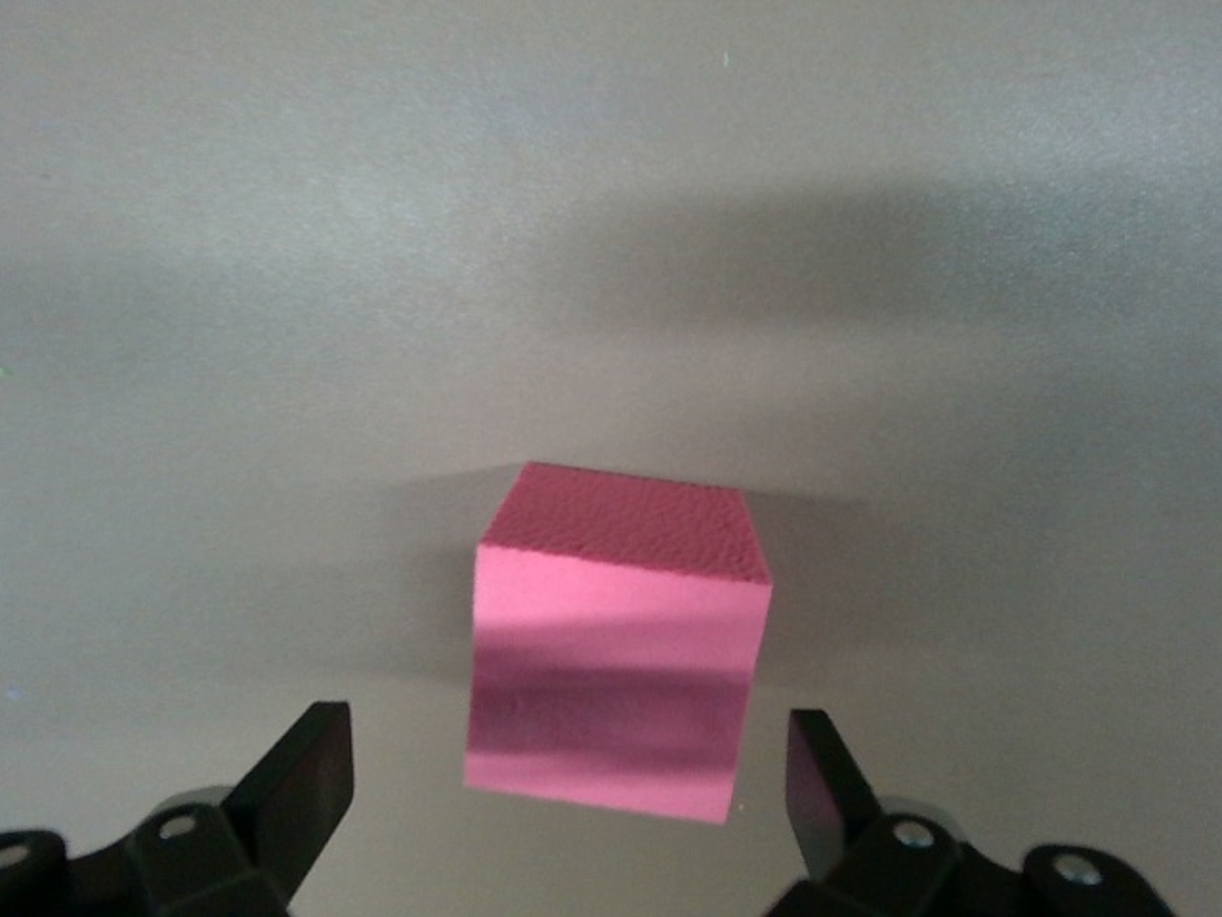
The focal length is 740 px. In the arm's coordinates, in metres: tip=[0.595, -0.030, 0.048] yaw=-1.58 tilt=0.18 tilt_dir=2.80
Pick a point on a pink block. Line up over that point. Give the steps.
Pink block: at (625, 587)
Spot straight below the gripper: (570, 746)
Error right in the picture ≈ 0.013 m
Error up in the picture ≈ 0.041 m
Picture right, in the arm's axes = (cos(yaw), sin(yaw)) = (cos(-1.58), sin(-1.58)) = (-0.009, -1.000)
Picture up, in the arm's axes = (-sin(yaw), cos(yaw)) = (1.000, -0.009)
Move = error right × picture right + error up × picture up = 0.013 × (-0.009, -1.000) + 0.041 × (1.000, -0.009) = (0.041, -0.013) m
New position = tip + move = (0.595, -0.030) + (0.041, -0.013) = (0.636, -0.043) m
Length of the move = √(0.041² + (-0.013)²) = 0.043 m
Lined up before the move (within 0.02 m)? 0.043 ≥ 0.02, so no
